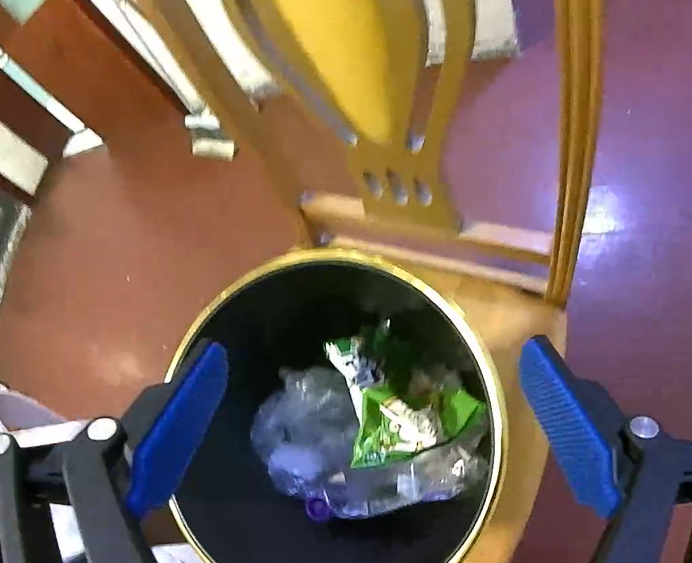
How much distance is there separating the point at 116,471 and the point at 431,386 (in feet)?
0.945

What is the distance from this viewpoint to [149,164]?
5.479 feet

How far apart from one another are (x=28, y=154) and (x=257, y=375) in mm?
2925

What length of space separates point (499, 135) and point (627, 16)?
70.7cm

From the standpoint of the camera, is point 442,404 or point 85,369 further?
point 85,369

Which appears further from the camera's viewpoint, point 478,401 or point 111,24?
point 111,24

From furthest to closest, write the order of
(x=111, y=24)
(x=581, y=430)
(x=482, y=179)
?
(x=111, y=24) → (x=482, y=179) → (x=581, y=430)

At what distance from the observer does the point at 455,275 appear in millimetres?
505

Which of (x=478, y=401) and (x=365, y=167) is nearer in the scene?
(x=478, y=401)

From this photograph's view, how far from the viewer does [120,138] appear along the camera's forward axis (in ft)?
6.224

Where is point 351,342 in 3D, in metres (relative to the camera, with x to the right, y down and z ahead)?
(0.004, 0.046, 0.311)

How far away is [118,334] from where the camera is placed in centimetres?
136.3

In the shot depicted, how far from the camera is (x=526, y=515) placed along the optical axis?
361 mm

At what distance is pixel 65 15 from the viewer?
1.086 meters

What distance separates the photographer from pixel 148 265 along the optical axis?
141.2cm

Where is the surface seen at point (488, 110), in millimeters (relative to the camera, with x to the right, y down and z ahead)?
(396, -470, 1038)

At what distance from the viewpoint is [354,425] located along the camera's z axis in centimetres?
33.9

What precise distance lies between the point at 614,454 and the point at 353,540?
11.92 inches

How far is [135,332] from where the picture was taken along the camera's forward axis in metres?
1.325

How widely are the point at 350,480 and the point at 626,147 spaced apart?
3.242ft

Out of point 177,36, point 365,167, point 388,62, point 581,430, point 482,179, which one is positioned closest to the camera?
point 581,430

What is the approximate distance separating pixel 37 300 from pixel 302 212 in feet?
6.527

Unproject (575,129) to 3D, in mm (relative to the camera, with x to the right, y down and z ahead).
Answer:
(151, -97, 230)
